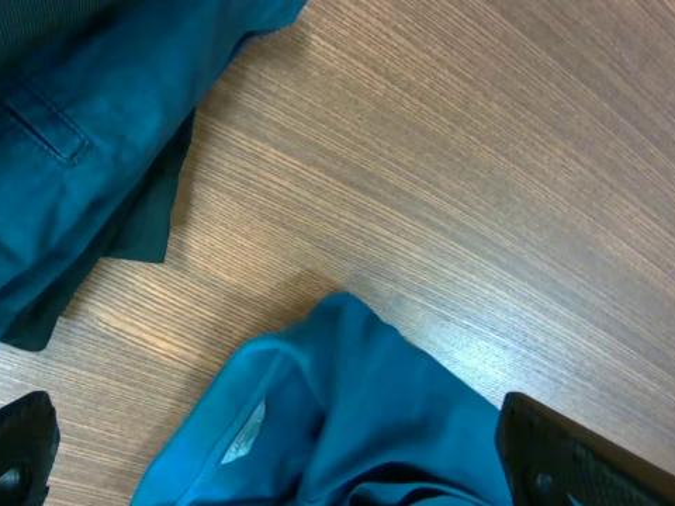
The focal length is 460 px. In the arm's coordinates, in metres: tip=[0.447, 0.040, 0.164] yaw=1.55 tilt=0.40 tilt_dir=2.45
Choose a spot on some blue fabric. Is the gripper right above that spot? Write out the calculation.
Blue fabric: pixel (374, 436)
Where the gripper would land: (201, 267)
Error right in the image ≈ 0.091 m
Error up in the image ≈ -0.091 m
Image right, in the arm's axes = (cos(yaw), sin(yaw)) = (cos(1.55), sin(1.55)) = (0.021, 1.000)
Image up, in the arm's axes = (-sin(yaw), cos(yaw)) = (-1.000, 0.021)
Move = error right * image right + error up * image up = 0.091 * (0.021, 1.000) + (-0.091) * (-1.000, 0.021) = (0.093, 0.089) m
Target = tip + move = (0.447, 0.040) + (0.093, 0.089) = (0.540, 0.129) m
Distance to move = sqrt(0.093^2 + 0.089^2) = 0.129 m
Lined up (within 0.02 m)? 0.129 >= 0.02, so no
